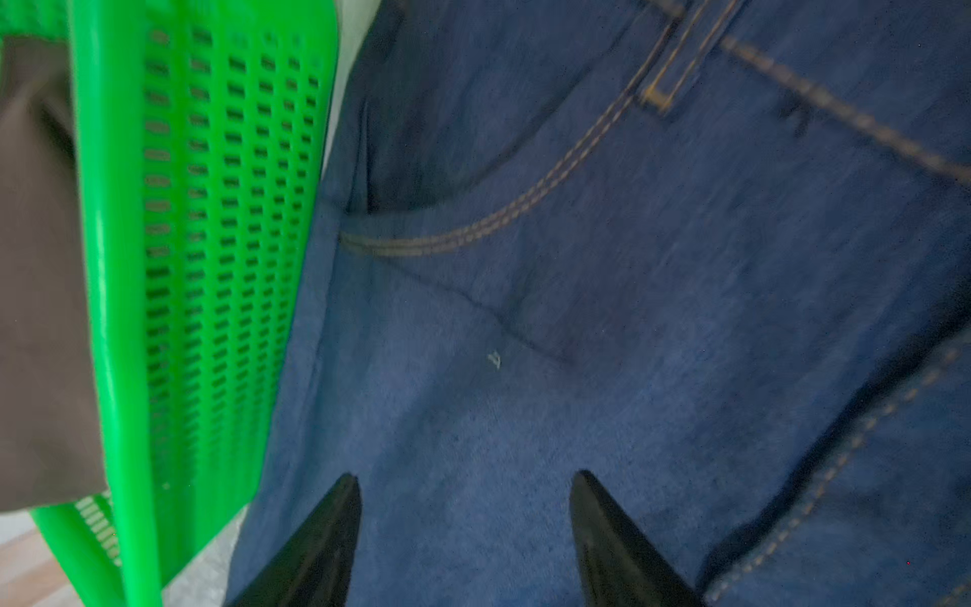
Question: Moving the green basket near (204, 81) which way, right or left, would make it more off-centre in the picture?
Answer: Left.

Question: Would the green basket near (204, 81) be cut away before the middle if you cropped the photo bit by bit from its left side?
Answer: Yes.

Question: Is the claim 'the denim near (635, 285) is not on the left side of the photo' correct?
Answer: Yes.

